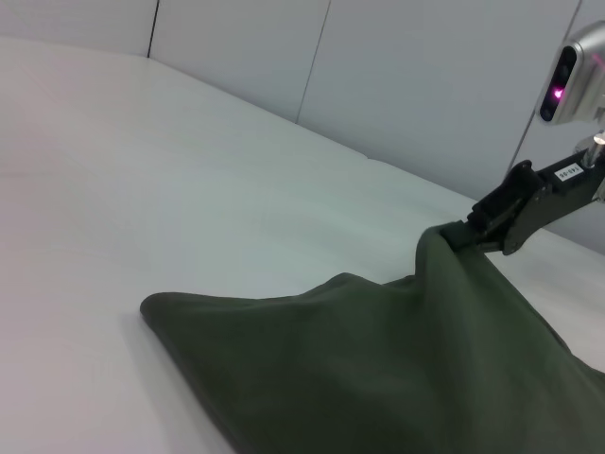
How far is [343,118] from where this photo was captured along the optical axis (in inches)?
40.98

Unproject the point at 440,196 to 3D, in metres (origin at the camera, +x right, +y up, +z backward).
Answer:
(0.208, 0.051, -0.837)

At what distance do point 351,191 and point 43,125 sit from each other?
361mm

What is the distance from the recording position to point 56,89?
77.2cm

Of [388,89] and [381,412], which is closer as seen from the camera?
[381,412]

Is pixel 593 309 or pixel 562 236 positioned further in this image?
pixel 562 236

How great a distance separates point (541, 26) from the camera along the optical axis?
0.842m

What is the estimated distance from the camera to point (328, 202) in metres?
0.656

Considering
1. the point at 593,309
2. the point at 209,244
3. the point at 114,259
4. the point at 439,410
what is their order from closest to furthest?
1. the point at 439,410
2. the point at 114,259
3. the point at 209,244
4. the point at 593,309

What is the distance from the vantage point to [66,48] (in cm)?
105.6

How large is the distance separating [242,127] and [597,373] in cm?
62.6

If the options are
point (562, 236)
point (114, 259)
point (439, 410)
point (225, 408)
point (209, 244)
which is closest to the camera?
point (225, 408)

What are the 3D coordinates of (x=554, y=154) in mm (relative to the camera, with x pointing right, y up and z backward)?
(381, 113, -859)

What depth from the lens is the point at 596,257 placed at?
76.6 centimetres

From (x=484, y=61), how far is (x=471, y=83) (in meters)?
0.038

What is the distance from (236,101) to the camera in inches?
43.08

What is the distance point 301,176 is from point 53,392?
1.662ft

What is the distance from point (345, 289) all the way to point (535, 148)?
1.908 feet

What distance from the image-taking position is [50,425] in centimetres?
24.0

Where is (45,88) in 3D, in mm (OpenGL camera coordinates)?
(-328, 187, -762)

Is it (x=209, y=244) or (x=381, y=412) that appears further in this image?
(x=209, y=244)

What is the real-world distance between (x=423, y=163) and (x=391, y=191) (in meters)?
0.209

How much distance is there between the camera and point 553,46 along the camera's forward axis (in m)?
0.838
